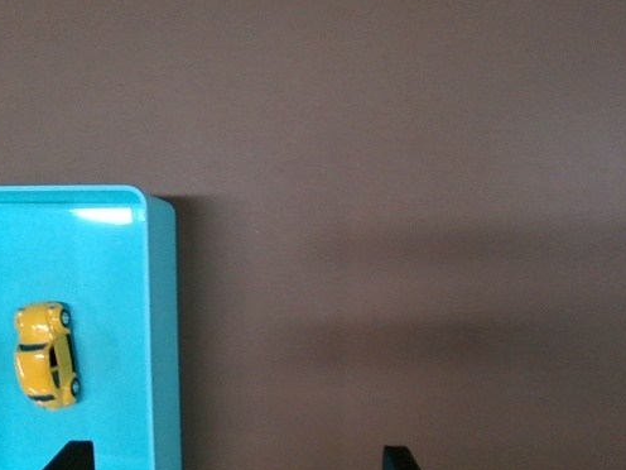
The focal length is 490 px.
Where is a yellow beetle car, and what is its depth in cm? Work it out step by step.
Location: (43, 358)
Edge pixels: (37, 304), (52, 409)
Size in pixels = sqrt((52 - 37)**2 + (409 - 304)**2) = 106 px
True size ~ 10.2 cm
Distance = focal length * true size / size in pixels = 490 * 10.2 / 106 = 47.2 cm
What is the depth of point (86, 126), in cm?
44.7
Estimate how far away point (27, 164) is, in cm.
45.9
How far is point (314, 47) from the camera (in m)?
0.416
